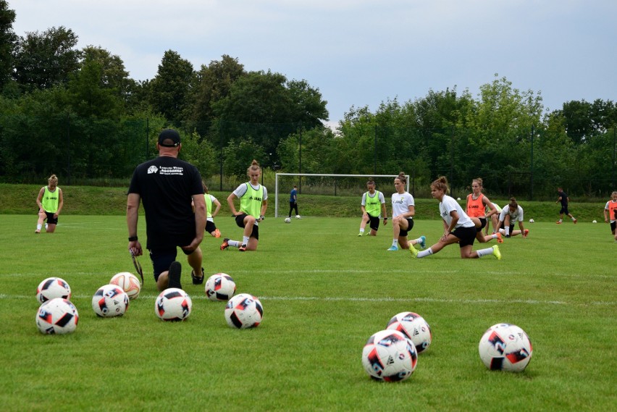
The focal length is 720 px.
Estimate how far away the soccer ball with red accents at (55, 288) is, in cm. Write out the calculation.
Endpoints: (36, 290), (71, 290)
True span ≈ 38.0 cm
Span in pixels = 71 - 36 = 35 px
Distance from the camera = focal length * true span / span in pixels = 720 * 38.0 / 35 = 781.7 cm
